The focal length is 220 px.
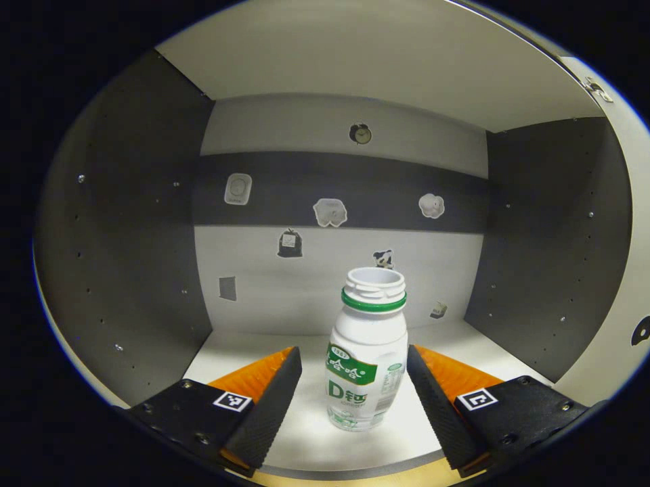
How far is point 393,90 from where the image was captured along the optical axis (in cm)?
22.2

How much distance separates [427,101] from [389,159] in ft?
0.43

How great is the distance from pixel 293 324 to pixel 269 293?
0.07m

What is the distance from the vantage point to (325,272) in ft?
1.02

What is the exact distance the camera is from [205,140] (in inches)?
10.21

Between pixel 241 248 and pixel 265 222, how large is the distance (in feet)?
0.18

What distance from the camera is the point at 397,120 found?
27.1 centimetres

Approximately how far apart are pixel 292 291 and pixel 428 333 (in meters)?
0.26

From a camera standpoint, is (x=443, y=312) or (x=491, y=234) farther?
(x=443, y=312)

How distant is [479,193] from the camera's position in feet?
0.99

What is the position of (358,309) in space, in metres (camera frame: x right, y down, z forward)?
(0.016, 0.038, 0.103)

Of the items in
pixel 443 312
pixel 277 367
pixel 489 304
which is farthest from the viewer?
pixel 443 312

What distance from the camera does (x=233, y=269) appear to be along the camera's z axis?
30.1cm

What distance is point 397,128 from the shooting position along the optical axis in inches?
10.79

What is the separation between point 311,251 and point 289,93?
280 mm

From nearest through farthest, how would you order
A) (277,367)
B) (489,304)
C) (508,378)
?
(277,367)
(508,378)
(489,304)

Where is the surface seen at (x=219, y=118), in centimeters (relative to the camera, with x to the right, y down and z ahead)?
(-17.4, -21.9, 25.3)

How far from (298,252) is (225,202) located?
0.13 metres

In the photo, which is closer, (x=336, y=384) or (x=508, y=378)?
(x=336, y=384)

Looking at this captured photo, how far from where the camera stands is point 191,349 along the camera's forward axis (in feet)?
0.76

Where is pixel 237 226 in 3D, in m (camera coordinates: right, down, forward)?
(-0.125, -0.027, 0.289)

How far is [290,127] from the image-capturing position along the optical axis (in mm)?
267
